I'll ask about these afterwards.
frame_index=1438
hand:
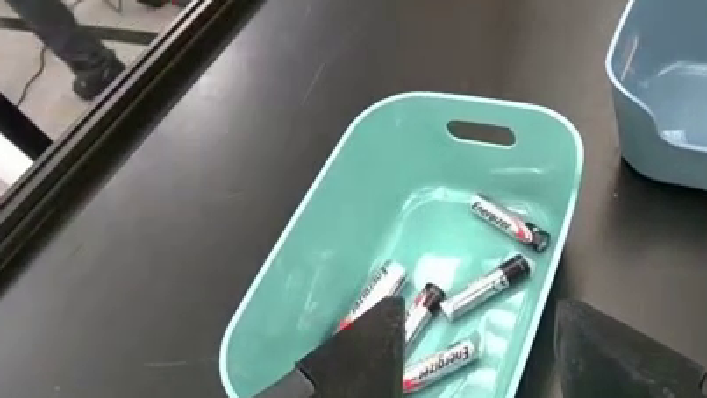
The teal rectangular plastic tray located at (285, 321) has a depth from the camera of 23.1 cm.
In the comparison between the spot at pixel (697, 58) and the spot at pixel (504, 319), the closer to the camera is the spot at pixel (504, 319).
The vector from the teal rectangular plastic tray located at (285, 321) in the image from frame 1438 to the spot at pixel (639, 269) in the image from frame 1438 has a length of 15.2 cm.
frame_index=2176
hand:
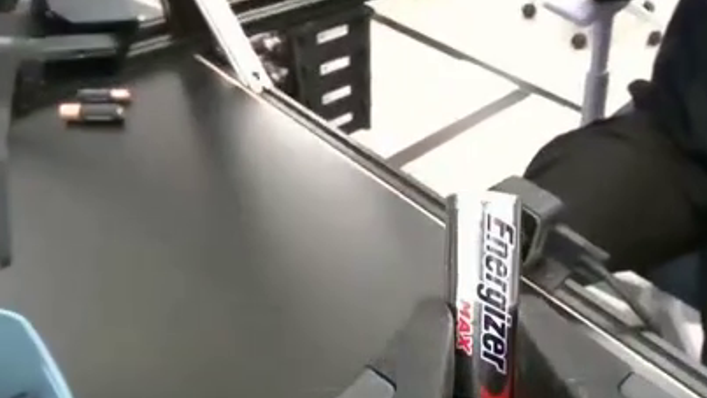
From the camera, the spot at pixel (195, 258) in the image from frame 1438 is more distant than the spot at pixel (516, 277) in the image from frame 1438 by 8.3 cm.
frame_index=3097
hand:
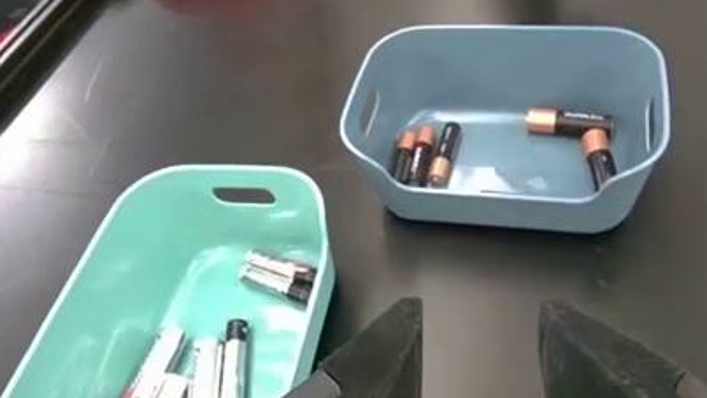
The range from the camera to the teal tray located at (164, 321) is 30.4 cm.
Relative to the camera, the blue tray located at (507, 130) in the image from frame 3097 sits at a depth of 33.7 cm.
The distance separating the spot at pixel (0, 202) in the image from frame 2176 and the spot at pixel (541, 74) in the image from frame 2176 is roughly 189.7 cm.
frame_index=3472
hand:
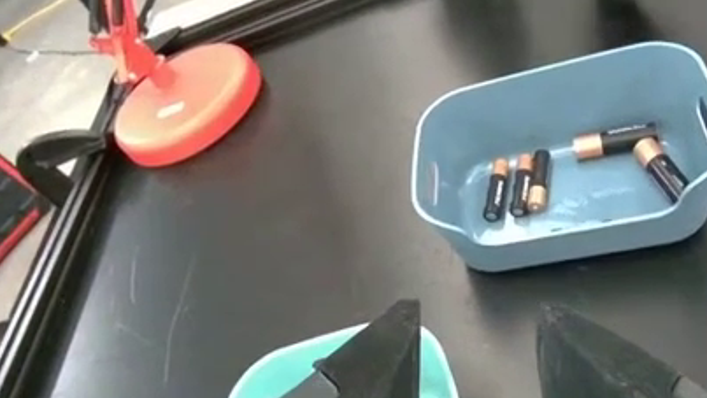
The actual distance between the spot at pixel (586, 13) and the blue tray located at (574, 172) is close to 18.4 cm.
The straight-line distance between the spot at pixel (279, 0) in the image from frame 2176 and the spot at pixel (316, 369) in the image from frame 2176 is 79.8 cm.
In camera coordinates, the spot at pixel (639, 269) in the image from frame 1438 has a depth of 23.2 cm.
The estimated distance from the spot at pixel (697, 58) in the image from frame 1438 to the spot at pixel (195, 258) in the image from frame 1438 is 28.8 cm.
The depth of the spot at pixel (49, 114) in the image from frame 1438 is 236.5 cm.
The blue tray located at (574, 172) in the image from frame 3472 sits 32.7 cm from the camera.
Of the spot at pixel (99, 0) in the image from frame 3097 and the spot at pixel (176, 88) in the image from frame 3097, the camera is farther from the spot at pixel (99, 0) in the image from frame 3097.
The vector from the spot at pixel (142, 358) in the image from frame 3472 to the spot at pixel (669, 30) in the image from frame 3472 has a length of 43.5 cm.
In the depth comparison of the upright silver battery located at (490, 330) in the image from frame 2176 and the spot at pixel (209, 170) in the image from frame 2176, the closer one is the upright silver battery located at (490, 330) in the image from frame 2176.
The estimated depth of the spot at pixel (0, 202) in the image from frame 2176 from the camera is 22.0 cm.
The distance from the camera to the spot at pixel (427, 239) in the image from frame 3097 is 30.9 cm.
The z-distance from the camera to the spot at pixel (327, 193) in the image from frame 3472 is 43.2 cm.
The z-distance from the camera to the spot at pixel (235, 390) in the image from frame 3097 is 26.8 cm.
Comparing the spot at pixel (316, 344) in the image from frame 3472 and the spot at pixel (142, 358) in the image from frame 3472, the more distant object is the spot at pixel (142, 358) in the image from frame 3472.
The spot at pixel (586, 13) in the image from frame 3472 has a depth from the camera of 44.1 cm.
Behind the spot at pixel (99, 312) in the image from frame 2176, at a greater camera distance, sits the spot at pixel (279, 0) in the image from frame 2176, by 62.4 cm.
